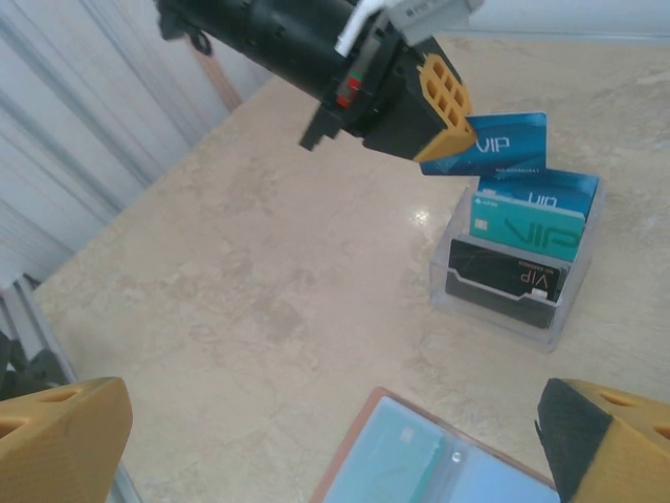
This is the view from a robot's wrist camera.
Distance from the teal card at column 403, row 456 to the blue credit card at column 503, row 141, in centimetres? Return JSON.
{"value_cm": 23.1}
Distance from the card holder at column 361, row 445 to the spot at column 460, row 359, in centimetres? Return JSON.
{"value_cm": 10.4}
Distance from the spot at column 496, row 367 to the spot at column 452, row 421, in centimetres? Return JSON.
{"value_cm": 5.5}
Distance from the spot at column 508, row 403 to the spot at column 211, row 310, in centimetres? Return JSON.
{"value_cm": 31.9}
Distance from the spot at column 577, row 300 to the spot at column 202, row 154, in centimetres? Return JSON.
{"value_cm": 59.2}
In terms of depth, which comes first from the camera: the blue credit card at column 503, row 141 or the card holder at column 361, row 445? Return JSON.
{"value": "blue credit card"}
